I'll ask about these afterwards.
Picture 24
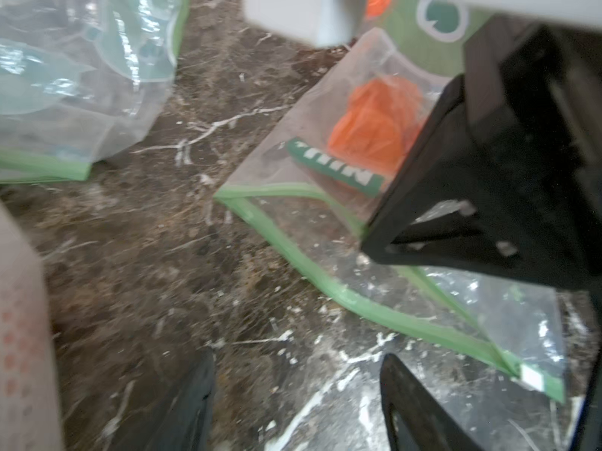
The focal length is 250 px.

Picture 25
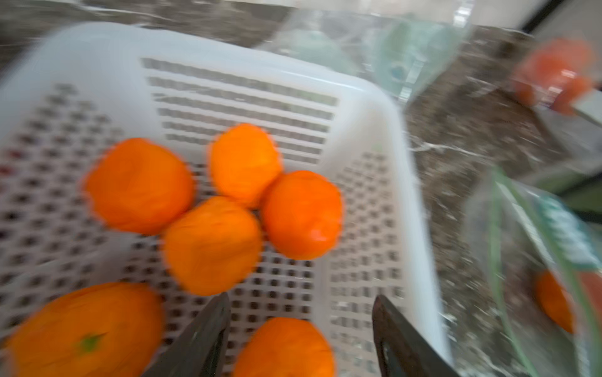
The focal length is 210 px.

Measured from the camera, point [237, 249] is 14.9 cm away.
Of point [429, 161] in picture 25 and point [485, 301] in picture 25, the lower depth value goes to point [485, 301] in picture 25.
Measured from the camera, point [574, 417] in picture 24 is 20.0 cm away.
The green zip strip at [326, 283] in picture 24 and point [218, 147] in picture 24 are 17.0 cm apart.
